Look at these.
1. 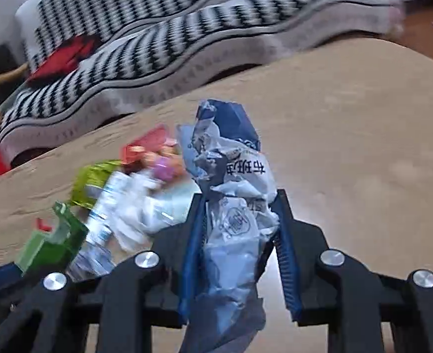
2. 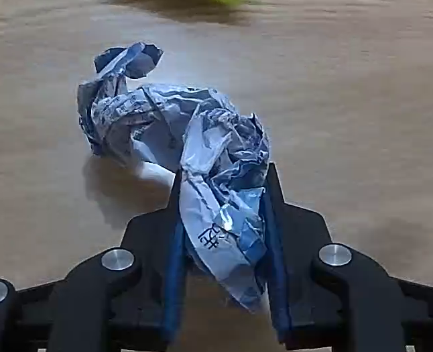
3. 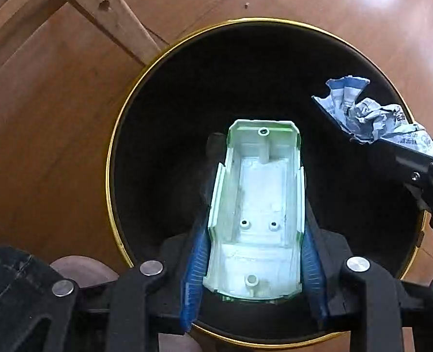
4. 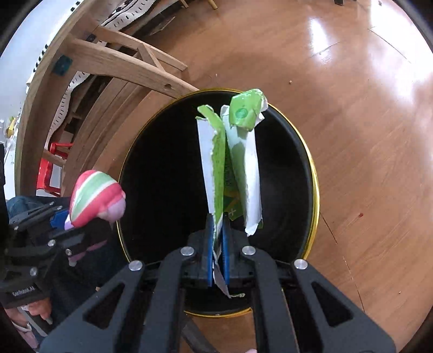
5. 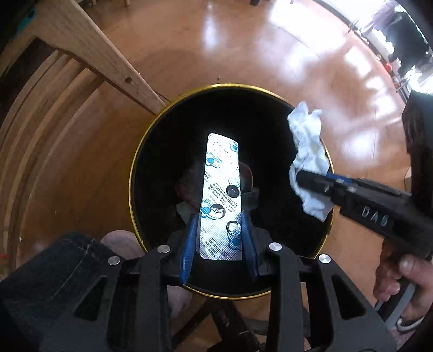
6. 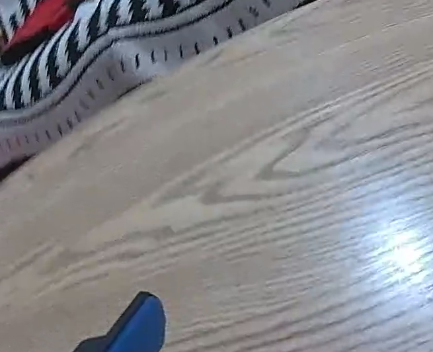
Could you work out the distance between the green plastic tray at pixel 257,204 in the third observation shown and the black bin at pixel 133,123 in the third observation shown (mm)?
approx. 129 mm

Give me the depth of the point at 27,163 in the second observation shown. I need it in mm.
approx. 154 mm

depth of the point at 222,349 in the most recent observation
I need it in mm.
approx. 169 mm

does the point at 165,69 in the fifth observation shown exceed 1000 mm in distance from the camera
no

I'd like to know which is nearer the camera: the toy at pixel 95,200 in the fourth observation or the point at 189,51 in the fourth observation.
the toy at pixel 95,200 in the fourth observation

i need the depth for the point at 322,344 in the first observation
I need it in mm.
approx. 197 mm

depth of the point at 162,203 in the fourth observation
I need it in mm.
approx. 276 mm

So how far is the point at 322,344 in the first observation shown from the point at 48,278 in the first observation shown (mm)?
approx. 201 mm

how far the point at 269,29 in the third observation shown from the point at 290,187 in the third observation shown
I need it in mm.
approx. 148 mm

